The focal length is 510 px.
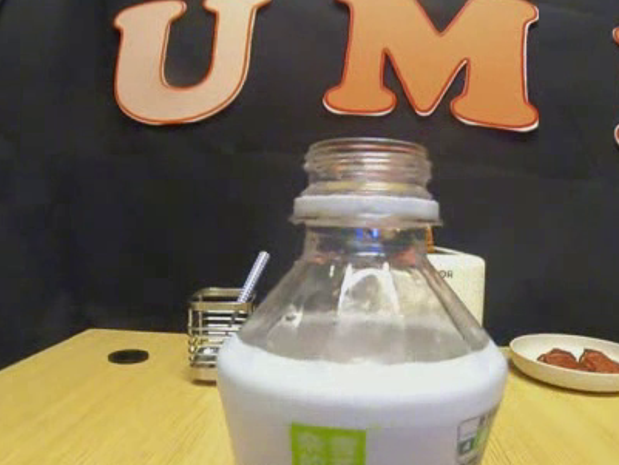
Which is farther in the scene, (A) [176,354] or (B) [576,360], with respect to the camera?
(A) [176,354]

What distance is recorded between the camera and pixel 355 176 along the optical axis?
102mm

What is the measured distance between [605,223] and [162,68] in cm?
79.1

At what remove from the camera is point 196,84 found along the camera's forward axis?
31.94 inches

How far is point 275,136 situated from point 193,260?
0.259 metres

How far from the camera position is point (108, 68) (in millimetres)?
831

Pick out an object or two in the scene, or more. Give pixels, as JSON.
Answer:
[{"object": "metal holder", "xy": [219, 328]}, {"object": "pale box", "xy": [462, 277]}]

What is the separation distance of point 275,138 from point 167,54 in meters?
0.277

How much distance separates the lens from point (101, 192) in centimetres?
83.0

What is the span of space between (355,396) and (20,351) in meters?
0.947

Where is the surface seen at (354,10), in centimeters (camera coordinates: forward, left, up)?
(77.2, -6.3, 43.3)

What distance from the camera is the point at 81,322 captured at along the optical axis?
0.833 m

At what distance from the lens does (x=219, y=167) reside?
2.625 ft

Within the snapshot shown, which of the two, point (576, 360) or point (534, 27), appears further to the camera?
point (534, 27)

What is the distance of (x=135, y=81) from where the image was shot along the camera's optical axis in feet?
2.706

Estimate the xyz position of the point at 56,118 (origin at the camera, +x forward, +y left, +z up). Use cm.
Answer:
(83.9, 46.5, 26.5)

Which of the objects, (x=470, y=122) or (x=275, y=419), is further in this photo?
(x=470, y=122)

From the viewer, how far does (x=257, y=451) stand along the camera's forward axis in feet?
0.284
